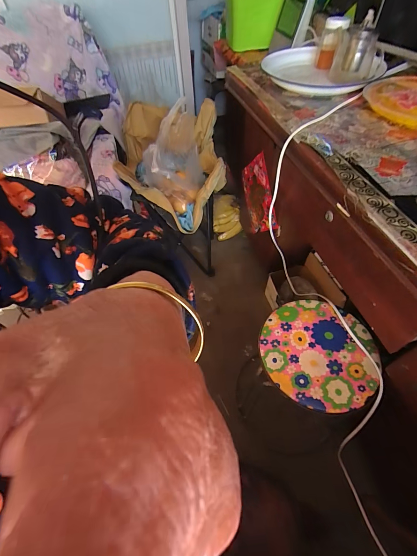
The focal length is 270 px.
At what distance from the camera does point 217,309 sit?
122.6 cm

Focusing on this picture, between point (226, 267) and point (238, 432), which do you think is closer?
point (238, 432)

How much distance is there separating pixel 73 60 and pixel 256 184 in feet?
2.721

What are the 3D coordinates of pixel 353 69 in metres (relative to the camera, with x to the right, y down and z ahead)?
(0.416, -0.597, 0.778)

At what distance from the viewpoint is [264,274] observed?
120.8cm

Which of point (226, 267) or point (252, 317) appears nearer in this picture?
point (252, 317)

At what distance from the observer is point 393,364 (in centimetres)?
55.6

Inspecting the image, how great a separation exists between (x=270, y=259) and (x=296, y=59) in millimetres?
734

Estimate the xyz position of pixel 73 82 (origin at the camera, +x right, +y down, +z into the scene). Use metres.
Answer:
(-0.546, -0.788, 1.099)

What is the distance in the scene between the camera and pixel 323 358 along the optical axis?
0.627 m

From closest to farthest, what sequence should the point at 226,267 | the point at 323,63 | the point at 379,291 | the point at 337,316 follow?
the point at 379,291, the point at 337,316, the point at 323,63, the point at 226,267

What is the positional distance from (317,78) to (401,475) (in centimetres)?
108.3

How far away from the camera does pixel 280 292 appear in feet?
3.629

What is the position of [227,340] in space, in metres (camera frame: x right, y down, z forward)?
(0.081, 0.262, 1.139)

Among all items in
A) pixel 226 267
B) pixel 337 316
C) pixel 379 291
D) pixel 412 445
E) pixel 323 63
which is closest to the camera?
pixel 379 291

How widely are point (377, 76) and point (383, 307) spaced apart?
0.652 metres

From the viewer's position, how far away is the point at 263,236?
139.6cm

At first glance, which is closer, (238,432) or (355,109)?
(355,109)

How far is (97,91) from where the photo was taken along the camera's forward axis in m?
1.105

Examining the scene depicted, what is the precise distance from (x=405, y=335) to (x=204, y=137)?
0.931 m

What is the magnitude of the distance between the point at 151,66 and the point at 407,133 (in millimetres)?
1063

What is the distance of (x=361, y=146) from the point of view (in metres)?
0.583

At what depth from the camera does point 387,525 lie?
59.2 centimetres
